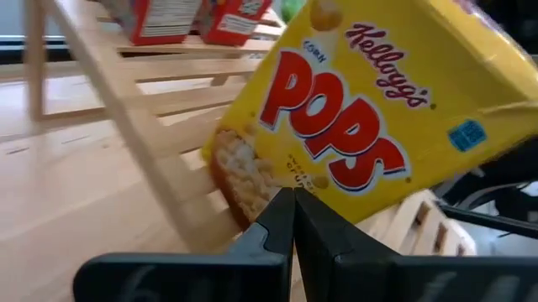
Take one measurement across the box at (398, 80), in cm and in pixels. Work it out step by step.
Actual size ≈ 13.3 cm
Edges: (210, 168), (502, 32)
Apparent size = √((502 − 210)² + (168 − 32)²) = 322 px
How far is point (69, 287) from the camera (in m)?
0.221
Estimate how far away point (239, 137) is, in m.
0.137
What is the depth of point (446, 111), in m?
0.088
